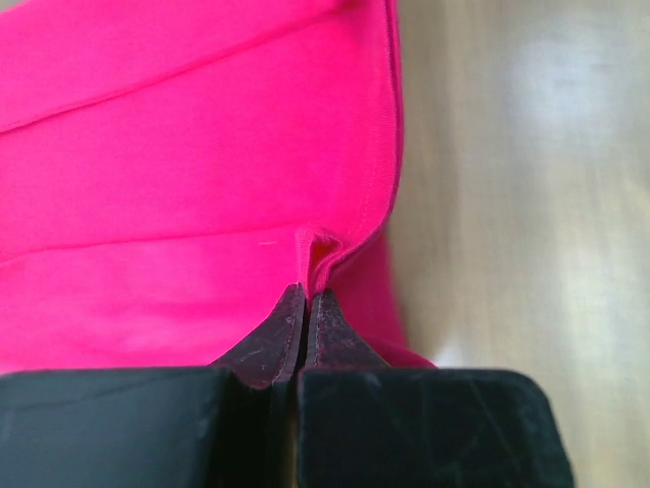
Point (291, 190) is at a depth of 230 mm.
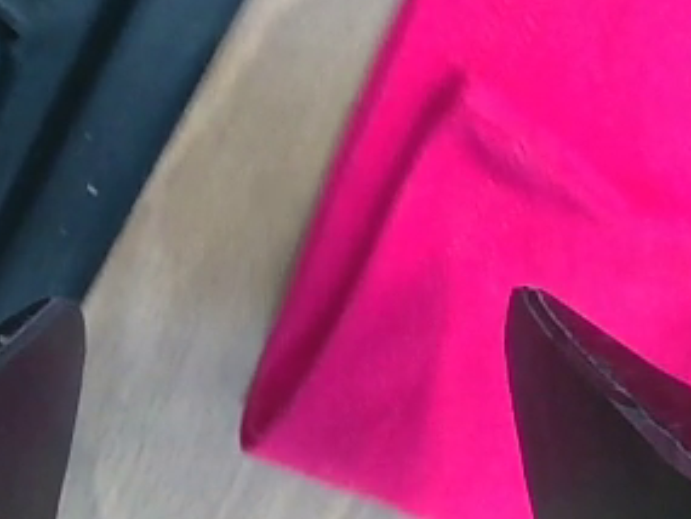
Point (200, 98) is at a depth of 177 mm.
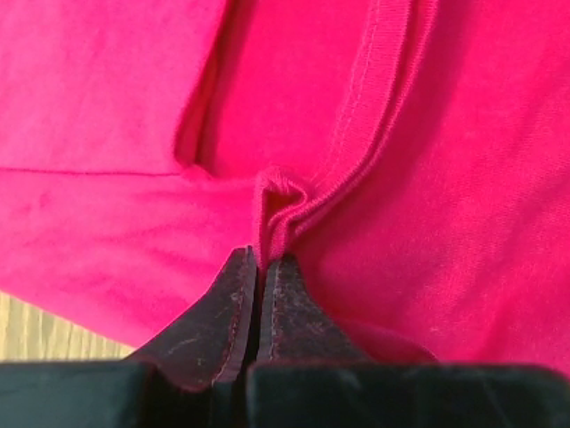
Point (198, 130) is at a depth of 217 mm.
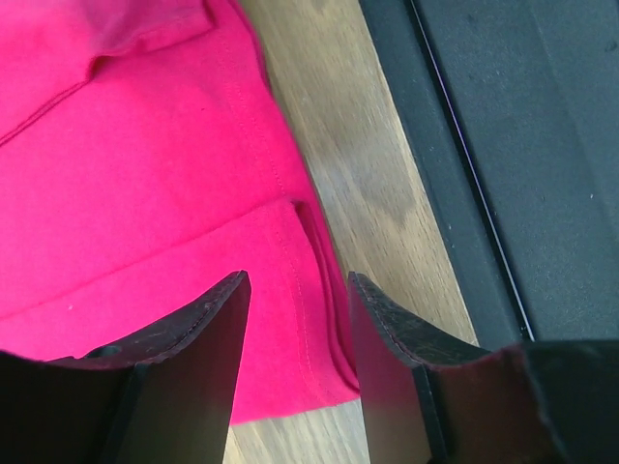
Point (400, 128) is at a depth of 170 mm.
